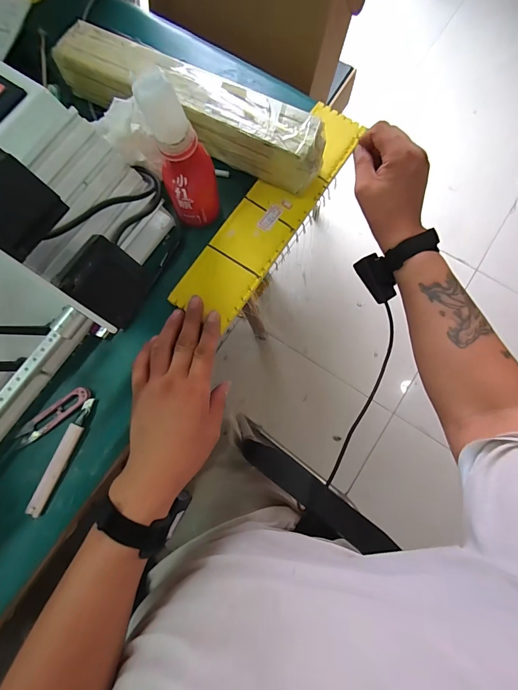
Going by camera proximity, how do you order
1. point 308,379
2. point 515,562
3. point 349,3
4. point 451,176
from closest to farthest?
point 515,562 → point 349,3 → point 308,379 → point 451,176

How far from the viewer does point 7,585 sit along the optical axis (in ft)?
1.192

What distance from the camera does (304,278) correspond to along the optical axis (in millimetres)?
1240

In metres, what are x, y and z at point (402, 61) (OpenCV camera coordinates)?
(0.683, -1.352, 1.634)

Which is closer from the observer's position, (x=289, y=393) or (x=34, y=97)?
(x=34, y=97)

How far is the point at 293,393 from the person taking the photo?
115.7 centimetres

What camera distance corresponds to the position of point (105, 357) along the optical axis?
410 mm

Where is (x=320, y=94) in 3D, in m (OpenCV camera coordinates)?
(0.108, -0.442, 0.604)

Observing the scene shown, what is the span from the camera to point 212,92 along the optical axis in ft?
1.353

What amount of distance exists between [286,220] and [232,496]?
1.343 feet

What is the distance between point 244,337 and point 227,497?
0.712 metres

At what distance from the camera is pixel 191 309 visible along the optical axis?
1.289ft

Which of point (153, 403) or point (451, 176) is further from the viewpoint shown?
point (451, 176)

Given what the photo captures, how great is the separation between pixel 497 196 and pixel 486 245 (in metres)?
0.202

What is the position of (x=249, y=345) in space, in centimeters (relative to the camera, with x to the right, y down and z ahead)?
(-3.3, 0.3, 118.7)

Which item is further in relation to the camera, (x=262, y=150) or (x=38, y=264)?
(x=262, y=150)

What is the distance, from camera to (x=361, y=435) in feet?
3.750

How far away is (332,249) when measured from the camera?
3.948 feet

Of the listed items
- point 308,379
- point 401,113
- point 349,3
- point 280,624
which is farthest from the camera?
point 401,113

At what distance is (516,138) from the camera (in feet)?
4.523

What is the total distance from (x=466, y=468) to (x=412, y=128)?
153.8cm

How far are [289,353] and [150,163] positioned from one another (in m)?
0.818

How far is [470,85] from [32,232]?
2.017 meters
